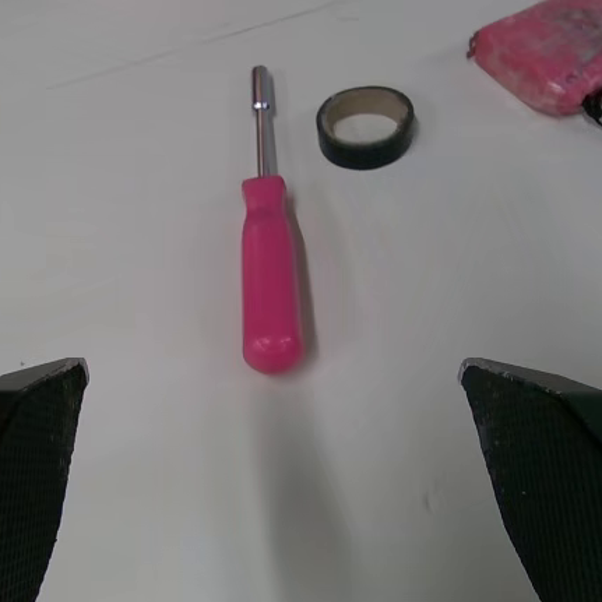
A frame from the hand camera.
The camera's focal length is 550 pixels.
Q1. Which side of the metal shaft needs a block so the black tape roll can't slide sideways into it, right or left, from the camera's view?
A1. Right

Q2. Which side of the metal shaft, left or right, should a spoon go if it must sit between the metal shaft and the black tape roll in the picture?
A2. Right

